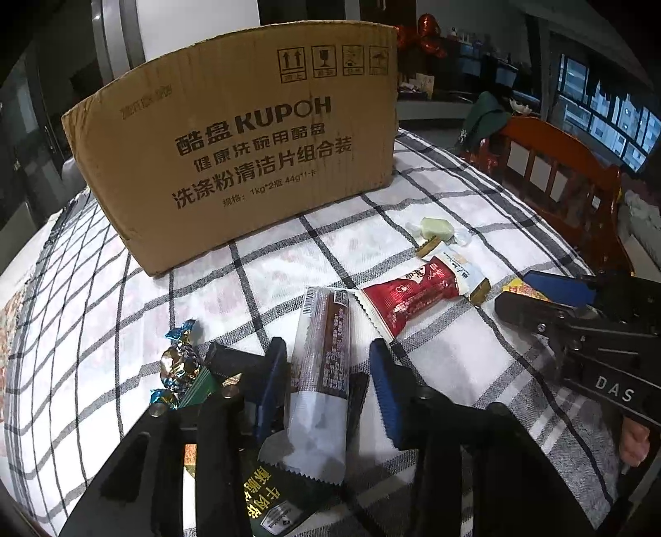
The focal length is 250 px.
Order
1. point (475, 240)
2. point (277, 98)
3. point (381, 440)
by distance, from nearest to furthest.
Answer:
point (381, 440)
point (277, 98)
point (475, 240)

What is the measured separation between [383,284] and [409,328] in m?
0.030

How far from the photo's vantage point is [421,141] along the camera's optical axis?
29.5 centimetres

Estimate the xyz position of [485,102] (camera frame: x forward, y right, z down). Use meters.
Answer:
(0.303, 0.282, -0.320)

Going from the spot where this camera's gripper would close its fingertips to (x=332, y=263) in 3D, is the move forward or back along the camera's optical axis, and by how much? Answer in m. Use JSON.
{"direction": "forward", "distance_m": 0.043}

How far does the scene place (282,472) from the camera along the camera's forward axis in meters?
0.079

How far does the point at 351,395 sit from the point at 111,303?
21.2 cm

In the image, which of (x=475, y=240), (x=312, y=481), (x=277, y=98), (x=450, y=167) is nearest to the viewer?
(x=312, y=481)

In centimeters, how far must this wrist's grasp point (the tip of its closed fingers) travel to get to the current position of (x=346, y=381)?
3.0

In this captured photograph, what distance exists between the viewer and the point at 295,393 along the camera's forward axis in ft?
0.323

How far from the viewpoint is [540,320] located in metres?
0.095

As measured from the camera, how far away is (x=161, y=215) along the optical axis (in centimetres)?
14.2

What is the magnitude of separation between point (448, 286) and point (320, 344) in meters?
0.082

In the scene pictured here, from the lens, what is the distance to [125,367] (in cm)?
12.9

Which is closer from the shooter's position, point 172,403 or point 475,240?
point 172,403

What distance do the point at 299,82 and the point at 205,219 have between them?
4.47 inches

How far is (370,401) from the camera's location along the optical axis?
0.116m

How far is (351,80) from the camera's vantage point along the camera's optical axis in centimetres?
13.2

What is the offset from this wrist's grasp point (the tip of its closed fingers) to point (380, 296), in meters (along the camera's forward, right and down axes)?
(0.007, 0.029, -0.026)

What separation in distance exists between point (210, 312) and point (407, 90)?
2490 millimetres

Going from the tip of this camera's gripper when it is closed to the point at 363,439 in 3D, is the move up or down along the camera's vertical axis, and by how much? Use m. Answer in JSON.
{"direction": "down", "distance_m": 0.042}

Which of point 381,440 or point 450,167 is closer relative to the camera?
point 381,440

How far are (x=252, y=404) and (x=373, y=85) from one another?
0.663 feet

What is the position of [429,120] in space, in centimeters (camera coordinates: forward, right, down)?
(205.3, 103.0, -162.6)

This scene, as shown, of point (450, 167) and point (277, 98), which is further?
point (450, 167)

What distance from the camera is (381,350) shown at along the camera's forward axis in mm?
108

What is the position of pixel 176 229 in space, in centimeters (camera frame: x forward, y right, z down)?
(15.6, -10.8, -3.7)
